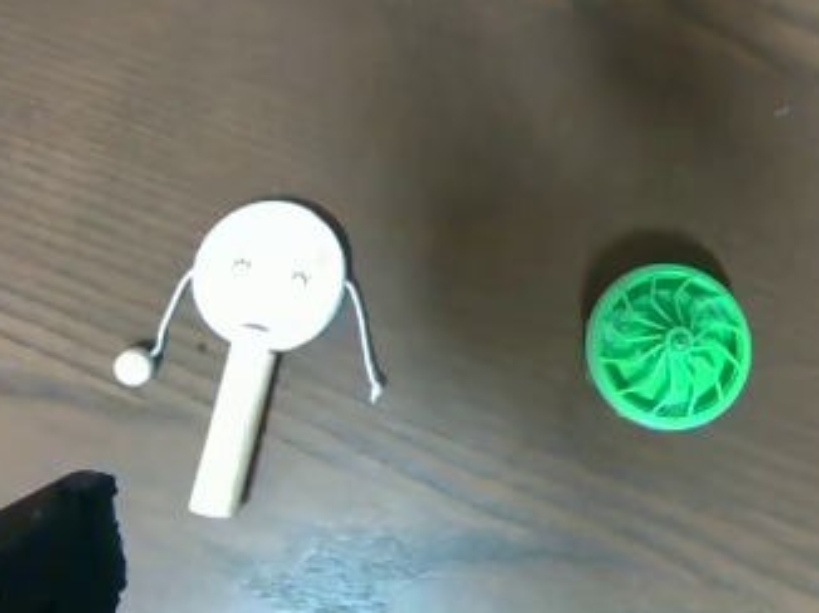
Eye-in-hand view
[request] When the green ribbed disc is spotted before the white rattle during a straight side-to-side glance across the photo, toward which side, right or left, is the glance moving?
[reply] Left
[request] In a horizontally flipped copy of this image, which side of the green ribbed disc would the white rattle be on, left or right?
[reply] Right
